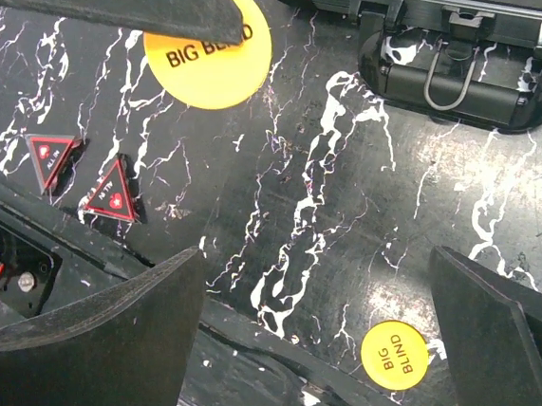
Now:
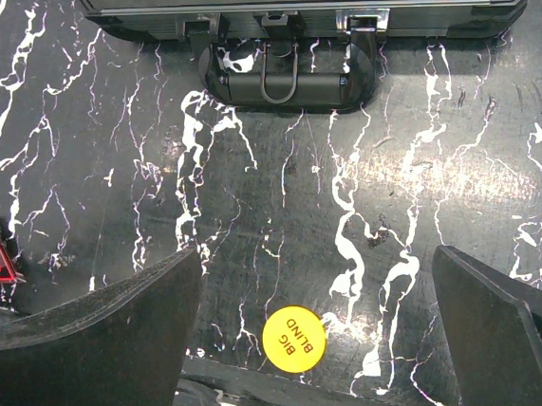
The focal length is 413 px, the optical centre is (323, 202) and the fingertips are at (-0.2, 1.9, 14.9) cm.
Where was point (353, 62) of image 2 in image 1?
[541, 82]
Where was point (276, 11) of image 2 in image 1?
[470, 9]
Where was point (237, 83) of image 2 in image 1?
[398, 76]
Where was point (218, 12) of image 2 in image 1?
out of view
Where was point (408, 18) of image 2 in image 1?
out of view
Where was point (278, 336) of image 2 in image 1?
[378, 348]
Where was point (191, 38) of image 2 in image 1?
[362, 18]
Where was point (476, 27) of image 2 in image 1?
out of view
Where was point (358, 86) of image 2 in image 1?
[534, 109]
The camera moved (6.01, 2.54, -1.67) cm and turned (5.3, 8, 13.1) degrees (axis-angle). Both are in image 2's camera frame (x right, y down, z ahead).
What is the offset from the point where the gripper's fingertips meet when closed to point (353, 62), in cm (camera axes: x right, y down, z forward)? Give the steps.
Match in image 1: (541, 82)
Lens distortion: small
Corrected for the turn = (541, 82) rotated by (-5.3, -8, -13.1) degrees = (443, 92)
Parallax in x = 443 - 353 = 90 px
Pixels from centre = 443 - 323 = 120 px
Depth = (focal length · move right - pixels from centre · move ahead) / parallax = (413 · 6.01 - 120 · (-1.67)) / 90 = (2482.13 - (-200.4)) / 90 = 2682.53 / 90 = 29.8 cm
Right of the camera = (x - centre x) · depth / focal length = (353 - 323) · 29.8 / 413 = 2.2 cm
Down from the camera = (y - centre y) · depth / focal length = (62 - 202) · 29.8 / 413 = -10.1 cm
From the fingertips = (right, down, depth) - fingertips = (2.2, -10.1, 29.8) - (-0.2, 1.9, 14.9) = (2.4, -12.0, 14.9) cm
Is that point where the fingertips would close? no
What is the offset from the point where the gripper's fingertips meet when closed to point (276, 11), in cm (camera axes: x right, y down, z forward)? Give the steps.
Match in image 1: (470, 9)
Lens distortion: small
Corrected for the turn = (470, 9) rotated by (-5.3, -8, -13.1) degrees = (364, 39)
Parallax in x = 364 - 276 = 88 px
Pixels from centre = 364 - 323 = 41 px
Depth = (focal length · move right - pixels from centre · move ahead) / parallax = (413 · 6.01 - 41 · (-1.67)) / 88 = (2482.13 - (-68.47)) / 88 = 2550.6 / 88 = 29.0 cm
Right of the camera = (x - centre x) · depth / focal length = (276 - 323) · 29.0 / 413 = -3.3 cm
Down from the camera = (y - centre y) · depth / focal length = (11 - 202) · 29.0 / 413 = -13.4 cm
From the fingertips = (right, down, depth) - fingertips = (-3.3, -13.4, 29.0) - (-0.2, 1.9, 14.9) = (-3.1, -15.3, 14.1) cm
Is that point where the fingertips would close? no
